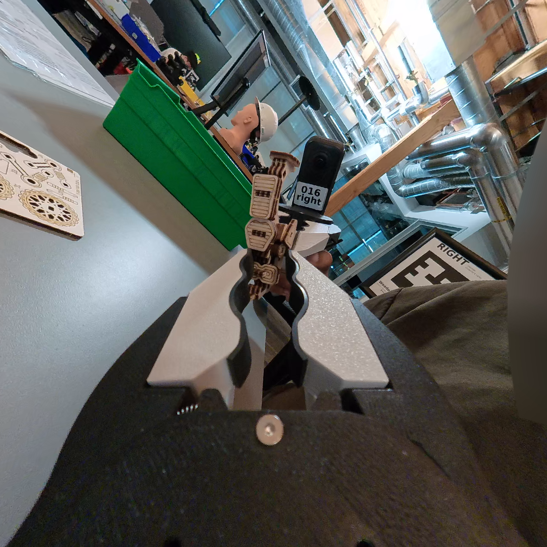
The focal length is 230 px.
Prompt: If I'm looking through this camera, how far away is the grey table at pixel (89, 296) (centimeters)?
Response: 15.3 centimetres, roughly.

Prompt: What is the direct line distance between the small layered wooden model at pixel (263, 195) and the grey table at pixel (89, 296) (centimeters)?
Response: I get 13.3 centimetres.

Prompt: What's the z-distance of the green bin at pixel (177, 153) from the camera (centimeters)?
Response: 35.5 centimetres.

